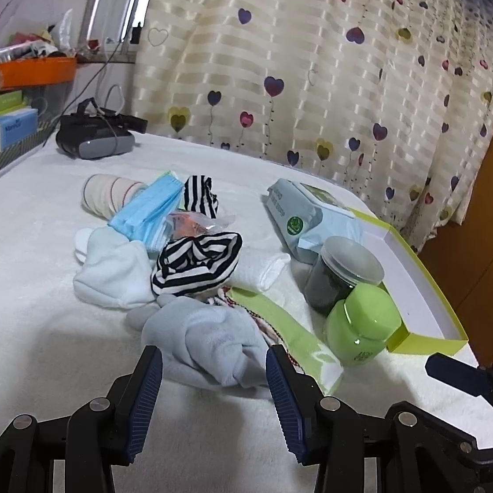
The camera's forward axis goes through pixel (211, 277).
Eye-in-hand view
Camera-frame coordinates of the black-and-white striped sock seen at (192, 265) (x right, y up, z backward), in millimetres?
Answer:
-14, 11, -186
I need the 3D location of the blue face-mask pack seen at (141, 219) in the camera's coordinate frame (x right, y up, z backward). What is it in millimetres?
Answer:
-63, 55, -230
